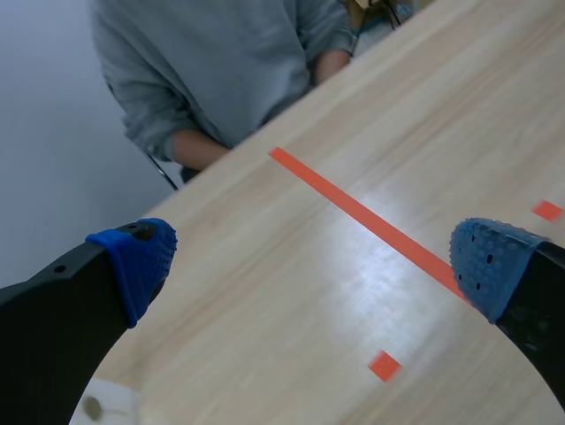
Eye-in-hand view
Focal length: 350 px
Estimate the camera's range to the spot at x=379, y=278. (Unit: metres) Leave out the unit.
0.346
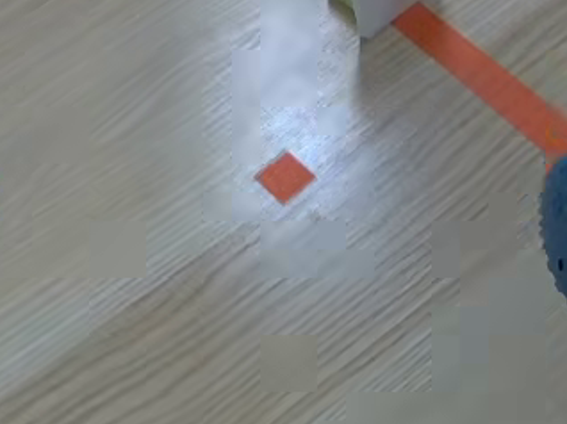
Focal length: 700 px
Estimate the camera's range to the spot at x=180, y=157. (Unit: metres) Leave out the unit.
0.330
